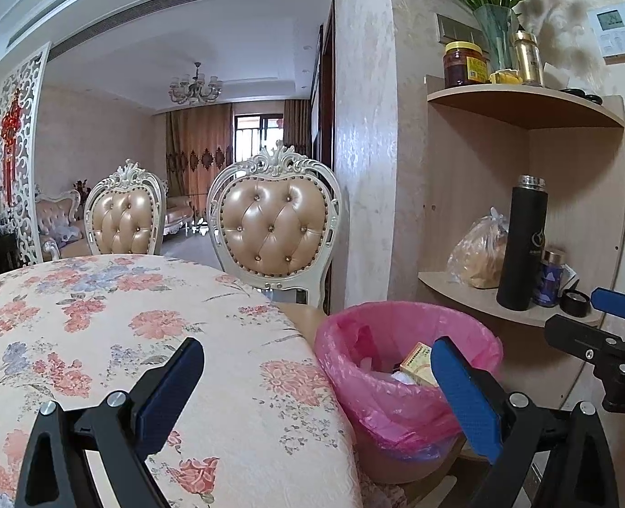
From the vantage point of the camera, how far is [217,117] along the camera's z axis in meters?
4.94

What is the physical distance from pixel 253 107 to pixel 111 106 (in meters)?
2.77

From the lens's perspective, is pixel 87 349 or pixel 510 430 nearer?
pixel 510 430

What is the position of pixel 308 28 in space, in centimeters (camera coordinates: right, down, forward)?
(-5.2, -228.9, 216.0)

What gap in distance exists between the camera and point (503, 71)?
12.09 inches

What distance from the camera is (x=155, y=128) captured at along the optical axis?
4.83 meters

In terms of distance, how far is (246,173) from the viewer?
1.09 meters

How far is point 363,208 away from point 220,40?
319.4cm

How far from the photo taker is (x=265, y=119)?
16.459ft

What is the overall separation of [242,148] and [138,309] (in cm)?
531.8

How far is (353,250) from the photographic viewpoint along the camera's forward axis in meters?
0.97

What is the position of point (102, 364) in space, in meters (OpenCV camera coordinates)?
(-0.279, 0.142, 0.273)

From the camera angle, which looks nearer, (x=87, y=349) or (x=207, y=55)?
(x=87, y=349)

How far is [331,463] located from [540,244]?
41.6 cm

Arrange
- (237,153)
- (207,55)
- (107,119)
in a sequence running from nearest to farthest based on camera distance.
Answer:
(207,55)
(107,119)
(237,153)

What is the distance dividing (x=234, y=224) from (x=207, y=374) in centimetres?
84.3

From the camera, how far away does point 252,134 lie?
508.9cm

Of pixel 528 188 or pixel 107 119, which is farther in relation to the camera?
pixel 107 119

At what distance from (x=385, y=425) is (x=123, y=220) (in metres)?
1.39

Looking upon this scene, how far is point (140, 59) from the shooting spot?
2.41 meters

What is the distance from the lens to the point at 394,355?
0.47 meters

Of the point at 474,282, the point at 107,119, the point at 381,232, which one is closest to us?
the point at 474,282

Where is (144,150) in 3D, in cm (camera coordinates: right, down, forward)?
(-331.5, -206.8, 453.9)
